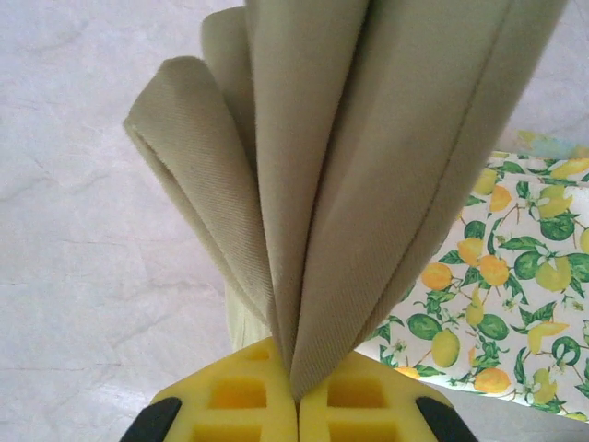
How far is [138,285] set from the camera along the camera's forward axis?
32.6 cm

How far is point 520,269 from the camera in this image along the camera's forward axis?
0.261 meters

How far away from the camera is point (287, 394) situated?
2.54 inches

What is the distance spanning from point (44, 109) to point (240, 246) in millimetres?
357

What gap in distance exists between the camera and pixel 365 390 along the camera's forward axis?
0.232ft

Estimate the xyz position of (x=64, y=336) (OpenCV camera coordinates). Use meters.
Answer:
(-0.215, 0.108, 0.332)

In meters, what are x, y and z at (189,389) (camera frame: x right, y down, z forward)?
(-0.019, 0.031, 0.066)

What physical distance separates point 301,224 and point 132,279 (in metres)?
0.298

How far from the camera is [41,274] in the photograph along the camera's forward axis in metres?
0.333

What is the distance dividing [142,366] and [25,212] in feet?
0.597

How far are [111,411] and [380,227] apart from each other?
0.363 meters

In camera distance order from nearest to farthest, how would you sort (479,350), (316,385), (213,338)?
(316,385)
(479,350)
(213,338)

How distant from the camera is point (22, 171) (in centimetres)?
33.4

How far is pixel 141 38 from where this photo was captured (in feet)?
1.068

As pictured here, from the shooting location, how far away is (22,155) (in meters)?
0.334

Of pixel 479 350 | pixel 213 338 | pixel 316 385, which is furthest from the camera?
pixel 213 338

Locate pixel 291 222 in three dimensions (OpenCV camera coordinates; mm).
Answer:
(-1, 0, 74)

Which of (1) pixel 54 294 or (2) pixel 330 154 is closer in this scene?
(2) pixel 330 154

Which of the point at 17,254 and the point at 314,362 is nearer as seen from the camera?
the point at 314,362

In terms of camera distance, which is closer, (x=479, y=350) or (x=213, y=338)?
(x=479, y=350)

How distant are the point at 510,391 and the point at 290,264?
0.256m

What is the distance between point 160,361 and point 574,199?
35.3 cm

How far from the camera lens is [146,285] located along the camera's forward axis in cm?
32.6
